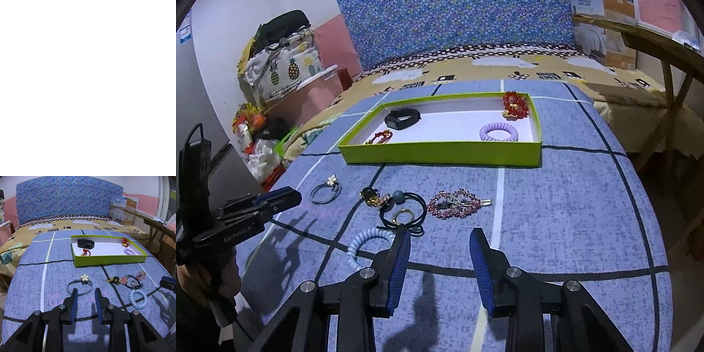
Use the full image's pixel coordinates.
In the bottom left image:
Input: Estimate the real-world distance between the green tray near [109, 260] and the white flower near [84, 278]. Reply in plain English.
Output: Taking depth into account, the green tray near [109, 260] and the white flower near [84, 278] are 0.093 m apart.
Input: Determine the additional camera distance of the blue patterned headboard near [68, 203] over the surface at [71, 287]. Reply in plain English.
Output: The depth offset of the blue patterned headboard near [68, 203] relative to the surface at [71, 287] is 0.917 m.
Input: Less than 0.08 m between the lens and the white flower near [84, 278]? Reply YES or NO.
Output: NO
